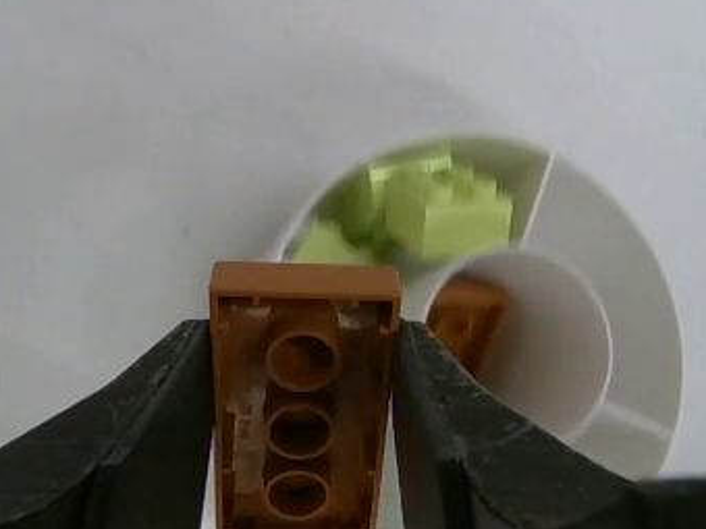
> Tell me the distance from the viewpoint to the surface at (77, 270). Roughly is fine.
0.32 m.
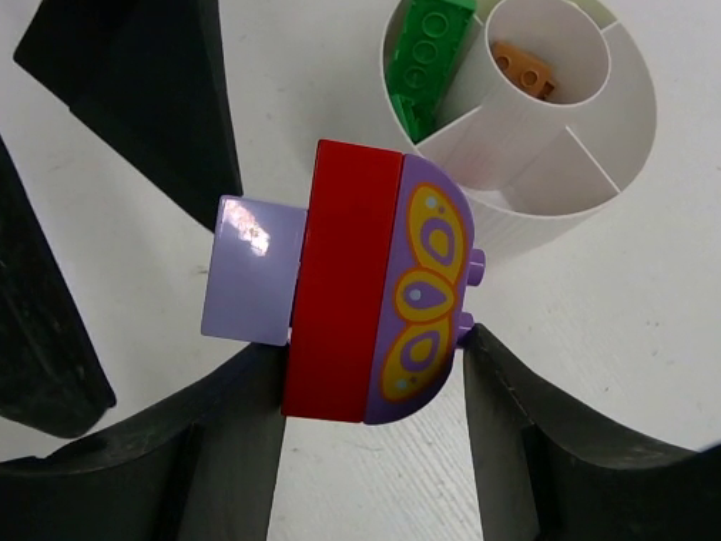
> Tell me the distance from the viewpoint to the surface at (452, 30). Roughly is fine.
0.28 m.
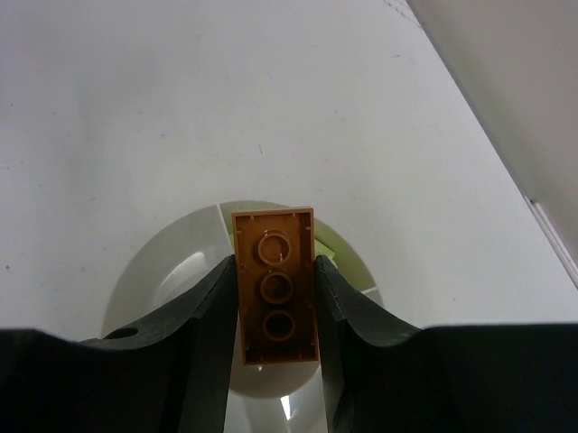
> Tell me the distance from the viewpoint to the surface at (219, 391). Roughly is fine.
0.10 m.
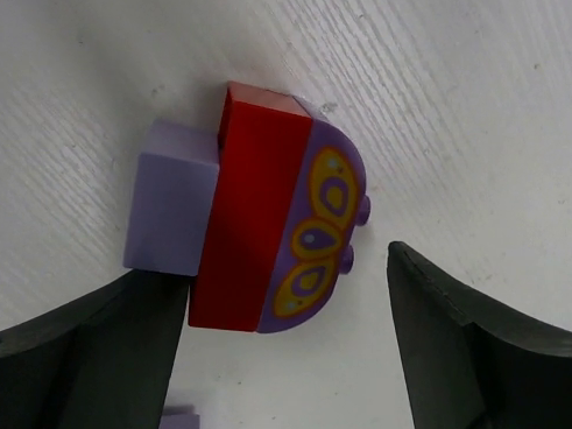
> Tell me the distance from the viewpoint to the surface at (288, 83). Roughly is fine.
0.14 m.
